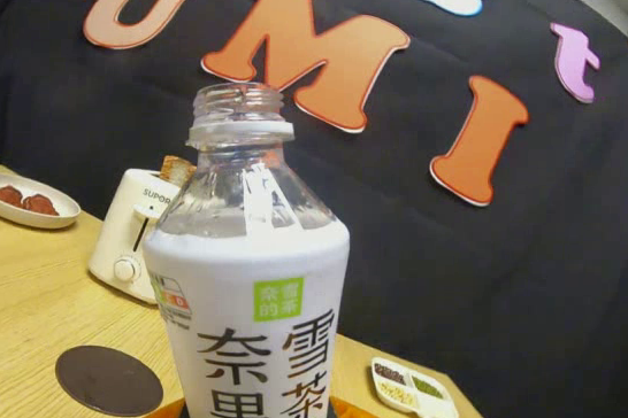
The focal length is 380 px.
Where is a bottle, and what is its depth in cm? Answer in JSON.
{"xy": [249, 239], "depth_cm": 8.2}
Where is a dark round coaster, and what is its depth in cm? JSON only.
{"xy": [106, 377], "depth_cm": 23.6}
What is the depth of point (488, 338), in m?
0.646
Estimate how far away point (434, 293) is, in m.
0.650
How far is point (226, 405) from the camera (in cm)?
9.8
